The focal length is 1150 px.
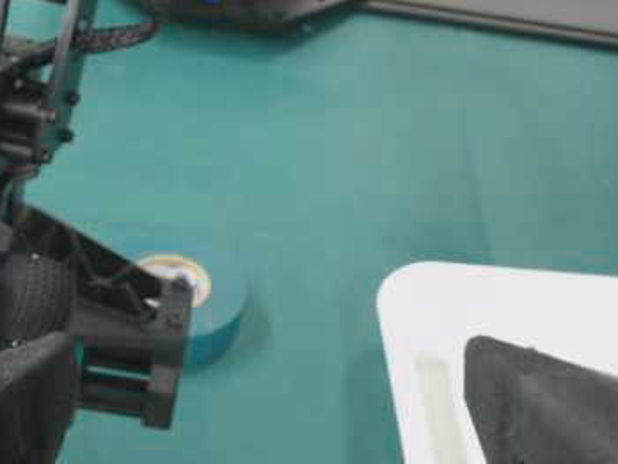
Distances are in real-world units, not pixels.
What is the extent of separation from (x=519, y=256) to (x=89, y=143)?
0.231 meters

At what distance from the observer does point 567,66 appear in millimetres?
771

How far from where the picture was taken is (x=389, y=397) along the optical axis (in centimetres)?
49.8

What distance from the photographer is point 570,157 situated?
2.240 ft

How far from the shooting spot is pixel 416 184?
632 mm

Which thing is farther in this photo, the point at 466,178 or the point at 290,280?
the point at 466,178

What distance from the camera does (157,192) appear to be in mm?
583

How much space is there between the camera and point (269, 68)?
2.296 feet

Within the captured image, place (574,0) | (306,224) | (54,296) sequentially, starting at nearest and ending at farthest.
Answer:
(54,296), (306,224), (574,0)

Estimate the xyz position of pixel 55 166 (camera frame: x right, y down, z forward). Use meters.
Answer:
(-0.128, -0.033, 0.585)

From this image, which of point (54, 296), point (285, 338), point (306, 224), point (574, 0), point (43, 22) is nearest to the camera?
point (54, 296)

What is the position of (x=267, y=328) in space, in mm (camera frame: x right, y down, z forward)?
(-19, 43, 519)

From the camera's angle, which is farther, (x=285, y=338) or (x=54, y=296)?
(x=285, y=338)

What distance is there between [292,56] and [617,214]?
8.59 inches

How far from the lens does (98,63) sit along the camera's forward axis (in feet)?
2.200

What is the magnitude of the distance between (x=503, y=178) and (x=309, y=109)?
11.8 cm

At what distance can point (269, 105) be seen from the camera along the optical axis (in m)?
0.667

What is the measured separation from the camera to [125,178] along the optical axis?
588mm

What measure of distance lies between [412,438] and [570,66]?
40.6 centimetres

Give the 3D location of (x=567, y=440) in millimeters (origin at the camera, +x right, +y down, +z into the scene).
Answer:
(26, 20, 113)

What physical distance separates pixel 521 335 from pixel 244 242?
0.141 metres

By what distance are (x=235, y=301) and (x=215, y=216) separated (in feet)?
0.274
